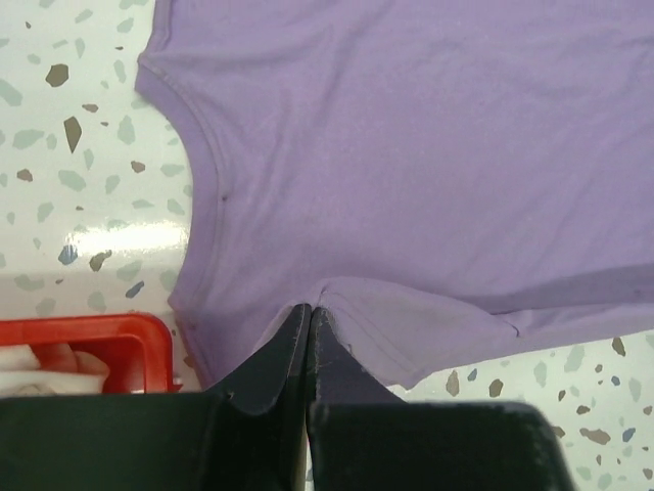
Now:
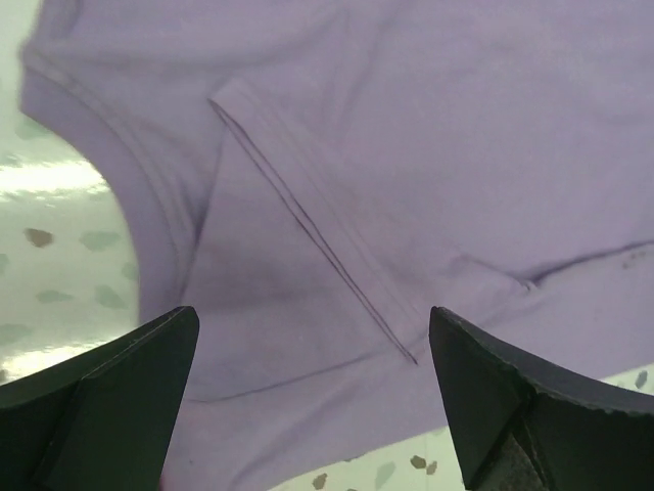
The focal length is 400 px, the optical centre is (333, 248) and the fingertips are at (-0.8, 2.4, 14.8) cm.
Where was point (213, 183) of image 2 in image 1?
[242, 133]
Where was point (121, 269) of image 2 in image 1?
[183, 189]
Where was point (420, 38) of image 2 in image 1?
[385, 41]
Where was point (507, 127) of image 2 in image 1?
[458, 99]
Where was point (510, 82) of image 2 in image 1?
[457, 67]
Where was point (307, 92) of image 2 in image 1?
[305, 79]
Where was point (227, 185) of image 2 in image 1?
[251, 134]
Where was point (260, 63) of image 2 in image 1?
[272, 62]
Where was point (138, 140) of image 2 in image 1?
[198, 108]
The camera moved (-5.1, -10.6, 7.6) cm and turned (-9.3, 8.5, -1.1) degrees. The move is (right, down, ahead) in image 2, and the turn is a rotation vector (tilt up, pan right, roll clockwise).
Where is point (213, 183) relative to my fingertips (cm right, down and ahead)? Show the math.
Match in image 1: (242, 133)
Lens distortion: small
With the camera's turn undone = (242, 133) rotated by (9.3, -8.5, 1.1) degrees = (172, 48)
Disparity in y = 48 - 183 = -135 px
Pixels from centre = 48 - 248 = -200 px
Depth = (focal length * move down - pixels from centre * move ahead) / disparity = (400 * (-10.6) - (-200) * 7.6) / (-135) = (-4240 - (-1520)) / (-135) = -2720 / (-135) = 20.1 cm
Right of the camera = (x - centre x) * depth / focal length = (213 - 333) * 20.1 / 400 = -6.0 cm
Down from the camera = (y - centre y) * depth / focal length = (183 - 248) * 20.1 / 400 = -3.3 cm
Offset = (right, down, depth) - fingertips = (-6.0, -3.3, 20.1) - (-0.8, 2.4, 14.8) = (-5.2, -5.7, 5.3) cm
Is that point where the fingertips would close? no
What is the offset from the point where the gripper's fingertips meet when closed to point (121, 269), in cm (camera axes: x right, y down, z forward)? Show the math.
Match in image 1: (183, 189)
Lens distortion: small
With the camera's turn undone = (183, 189) rotated by (9.3, -8.5, 1.1) degrees = (105, 109)
Disparity in y = 109 - 269 = -160 px
Pixels from centre = 109 - 248 = -139 px
Depth = (focal length * move down - pixels from centre * move ahead) / disparity = (400 * (-10.6) - (-139) * 7.6) / (-160) = (-4240 - (-1056.4)) / (-160) = -3183.6 / (-160) = 19.9 cm
Right of the camera: about -10.7 cm
Down from the camera: about 1.0 cm
Offset = (right, down, depth) - fingertips = (-10.7, 1.0, 19.9) - (-0.8, 2.4, 14.8) = (-9.9, -1.4, 5.1) cm
Is that point where the fingertips would close? no
